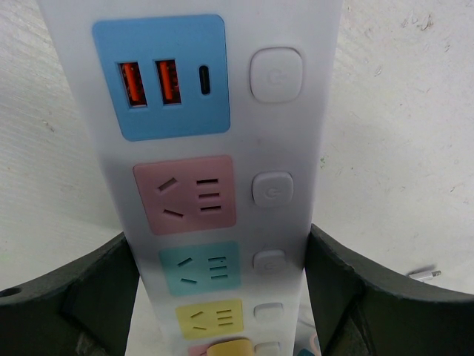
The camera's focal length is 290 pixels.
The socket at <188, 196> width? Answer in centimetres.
around 3.3 cm
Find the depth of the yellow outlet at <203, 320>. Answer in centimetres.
around 14.9 cm
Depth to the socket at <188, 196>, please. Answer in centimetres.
around 10.3 cm
